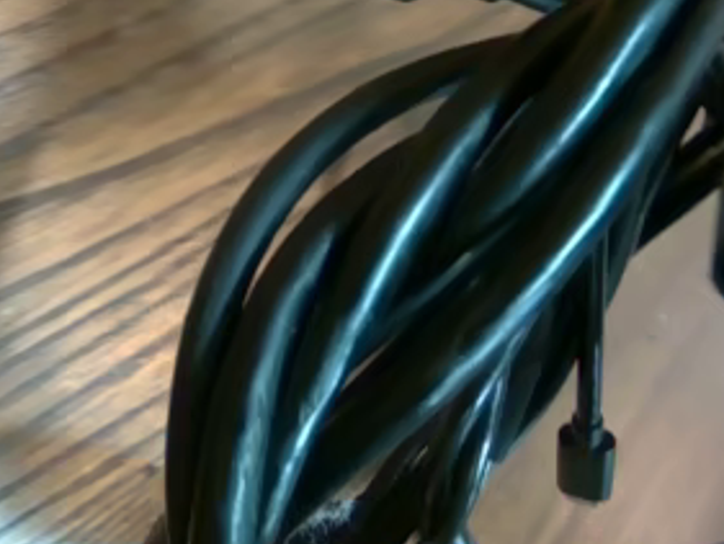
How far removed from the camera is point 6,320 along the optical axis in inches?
4.66

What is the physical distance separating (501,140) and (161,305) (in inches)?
2.96

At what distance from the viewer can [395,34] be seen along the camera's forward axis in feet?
0.580

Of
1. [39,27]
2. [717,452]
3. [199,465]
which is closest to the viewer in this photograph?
[199,465]

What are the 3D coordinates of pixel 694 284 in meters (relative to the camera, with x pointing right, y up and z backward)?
(0.119, -0.005, -0.327)

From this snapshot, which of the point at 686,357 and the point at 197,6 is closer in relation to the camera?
the point at 197,6

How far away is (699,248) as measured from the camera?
12.84 inches

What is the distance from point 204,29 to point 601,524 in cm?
23.0

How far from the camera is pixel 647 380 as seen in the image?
310mm

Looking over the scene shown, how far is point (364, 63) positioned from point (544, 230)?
97 millimetres

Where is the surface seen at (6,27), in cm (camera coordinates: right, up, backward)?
(-5.0, 3.5, -11.1)

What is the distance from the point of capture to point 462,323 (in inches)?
3.27

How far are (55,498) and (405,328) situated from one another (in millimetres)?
77

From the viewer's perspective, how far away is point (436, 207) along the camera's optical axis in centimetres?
8.3

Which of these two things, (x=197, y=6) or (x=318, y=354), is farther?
(x=197, y=6)

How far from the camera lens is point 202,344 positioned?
0.083 metres

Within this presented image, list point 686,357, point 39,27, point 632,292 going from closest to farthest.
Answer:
point 39,27, point 632,292, point 686,357

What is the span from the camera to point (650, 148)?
8.4 cm

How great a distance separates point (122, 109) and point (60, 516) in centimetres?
6.7

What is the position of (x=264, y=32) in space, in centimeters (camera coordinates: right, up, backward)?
(-1.8, 4.3, -14.9)

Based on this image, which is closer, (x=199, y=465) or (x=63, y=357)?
(x=199, y=465)

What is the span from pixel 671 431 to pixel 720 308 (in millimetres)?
55

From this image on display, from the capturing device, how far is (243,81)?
5.79 inches
